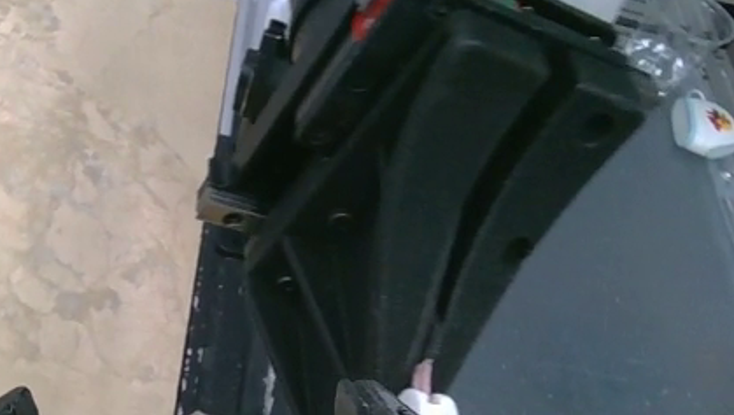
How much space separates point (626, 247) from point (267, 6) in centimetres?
42.4

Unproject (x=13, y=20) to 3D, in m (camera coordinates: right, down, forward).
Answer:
(-0.329, -0.176, 0.670)

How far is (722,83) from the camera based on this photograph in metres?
0.960

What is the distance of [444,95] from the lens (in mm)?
156

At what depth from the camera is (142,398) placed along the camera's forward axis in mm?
489

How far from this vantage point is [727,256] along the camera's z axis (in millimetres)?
771

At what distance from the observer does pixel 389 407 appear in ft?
0.436

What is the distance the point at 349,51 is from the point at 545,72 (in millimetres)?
40

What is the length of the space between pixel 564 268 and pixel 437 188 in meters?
0.547

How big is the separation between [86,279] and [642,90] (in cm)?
44.6

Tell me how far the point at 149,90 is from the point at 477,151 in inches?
22.04

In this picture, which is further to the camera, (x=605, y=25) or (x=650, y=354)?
(x=650, y=354)

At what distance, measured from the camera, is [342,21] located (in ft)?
0.564

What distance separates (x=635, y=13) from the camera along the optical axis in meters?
0.998

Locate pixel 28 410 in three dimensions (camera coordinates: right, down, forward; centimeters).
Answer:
(-6.1, 3.7, 12.7)

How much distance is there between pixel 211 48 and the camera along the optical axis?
73.3 cm

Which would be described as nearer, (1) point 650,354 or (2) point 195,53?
(1) point 650,354

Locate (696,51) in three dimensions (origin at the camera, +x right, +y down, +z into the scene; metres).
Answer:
(0.358, -0.170, 0.923)

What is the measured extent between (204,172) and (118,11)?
0.701 feet

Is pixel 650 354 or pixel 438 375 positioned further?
pixel 650 354

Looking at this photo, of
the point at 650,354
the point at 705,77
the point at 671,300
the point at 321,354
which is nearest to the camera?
the point at 321,354

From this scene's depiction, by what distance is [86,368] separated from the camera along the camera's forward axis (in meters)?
0.487

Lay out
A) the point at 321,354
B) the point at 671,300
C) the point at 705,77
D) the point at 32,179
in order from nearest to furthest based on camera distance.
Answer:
the point at 321,354 → the point at 32,179 → the point at 671,300 → the point at 705,77
